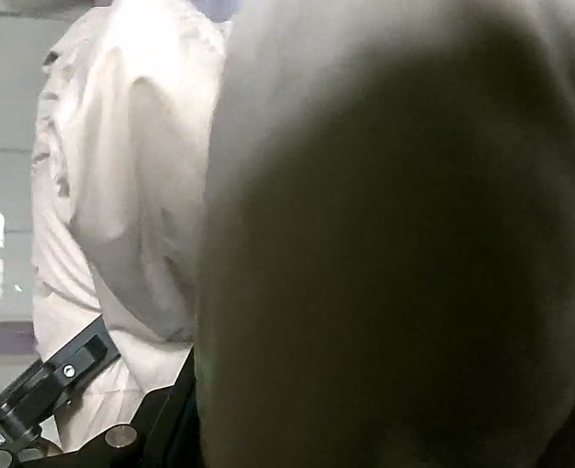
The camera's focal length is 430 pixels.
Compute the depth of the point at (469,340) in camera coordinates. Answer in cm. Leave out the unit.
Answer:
6
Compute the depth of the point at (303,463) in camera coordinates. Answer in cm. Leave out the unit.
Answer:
6
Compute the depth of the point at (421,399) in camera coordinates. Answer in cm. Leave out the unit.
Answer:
6
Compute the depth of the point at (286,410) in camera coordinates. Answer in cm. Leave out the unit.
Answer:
6
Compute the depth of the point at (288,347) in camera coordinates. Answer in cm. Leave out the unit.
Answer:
6
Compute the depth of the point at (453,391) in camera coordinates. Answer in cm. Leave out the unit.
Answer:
6
